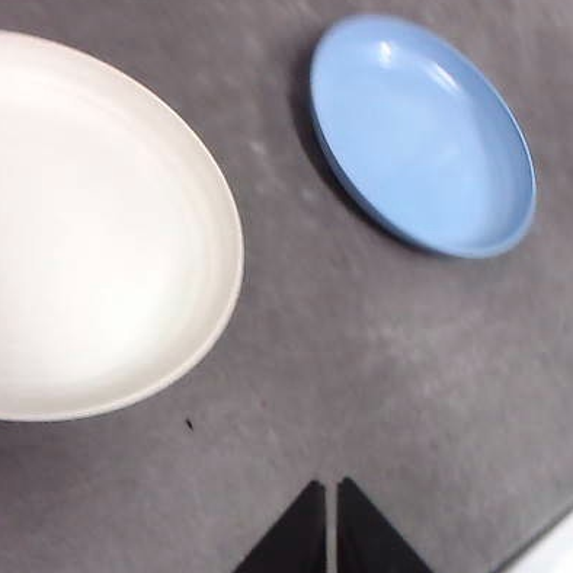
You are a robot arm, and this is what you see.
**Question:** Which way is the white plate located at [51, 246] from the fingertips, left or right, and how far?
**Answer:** 13.9 cm left or so.

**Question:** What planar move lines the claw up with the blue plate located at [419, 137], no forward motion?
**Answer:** Move 6.5 cm right and 4.0 cm up.

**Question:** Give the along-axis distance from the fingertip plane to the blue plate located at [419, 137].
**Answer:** 42.1 cm ahead.

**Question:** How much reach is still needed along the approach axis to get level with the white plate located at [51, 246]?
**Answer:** 21.6 cm.

